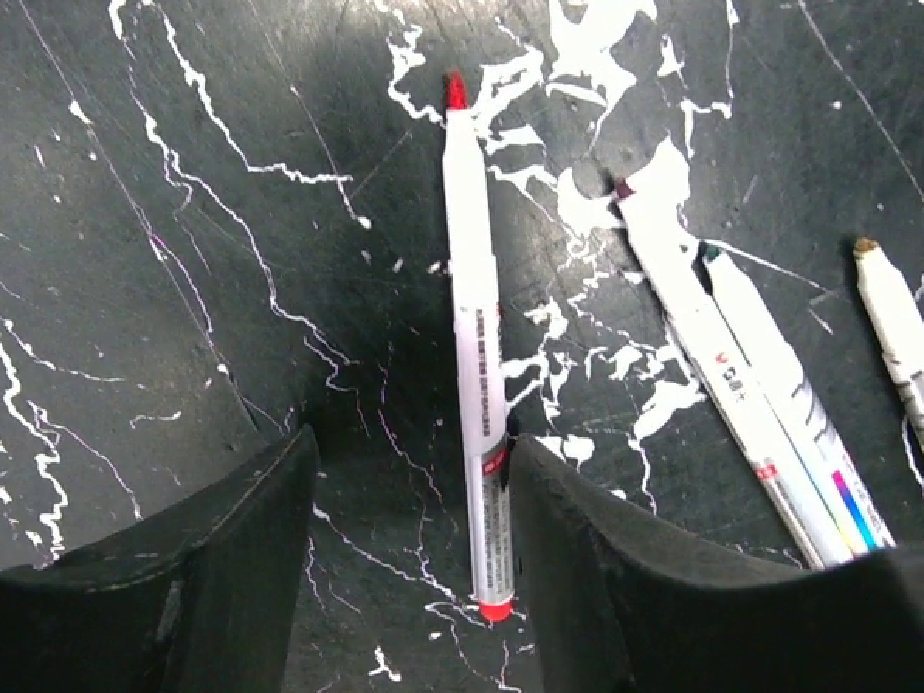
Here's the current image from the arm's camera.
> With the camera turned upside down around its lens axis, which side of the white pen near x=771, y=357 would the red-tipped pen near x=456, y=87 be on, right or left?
right
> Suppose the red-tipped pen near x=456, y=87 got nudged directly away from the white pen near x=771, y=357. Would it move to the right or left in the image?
left
